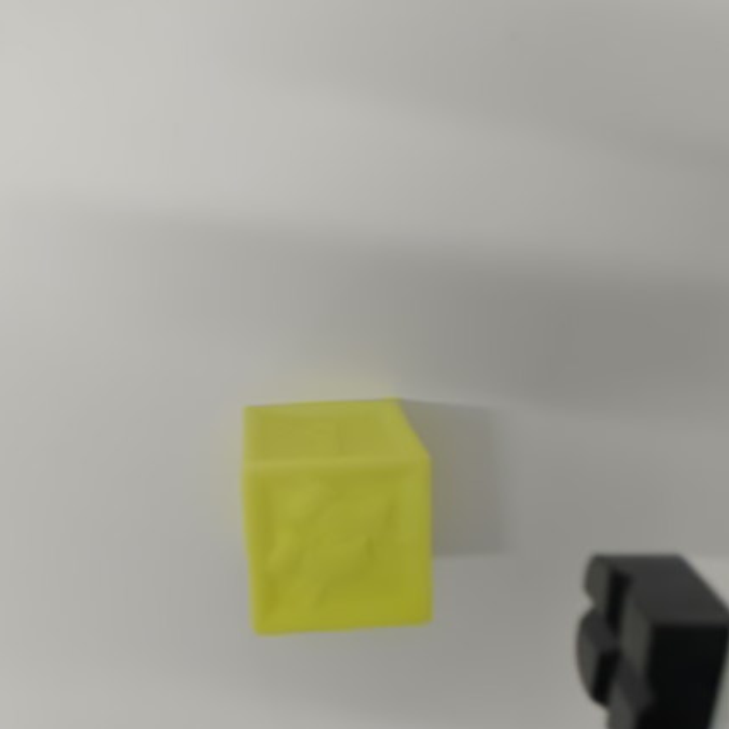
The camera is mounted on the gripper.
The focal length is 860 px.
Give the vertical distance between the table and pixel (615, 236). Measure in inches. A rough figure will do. about 0 inches
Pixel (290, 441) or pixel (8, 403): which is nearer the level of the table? pixel (8, 403)
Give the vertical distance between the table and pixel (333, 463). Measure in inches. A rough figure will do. about 2 inches
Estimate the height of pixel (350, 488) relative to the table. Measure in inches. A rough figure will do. about 2 inches
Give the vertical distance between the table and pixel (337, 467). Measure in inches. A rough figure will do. about 2 inches
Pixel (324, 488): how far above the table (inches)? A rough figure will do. about 2 inches
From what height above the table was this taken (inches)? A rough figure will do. about 11 inches
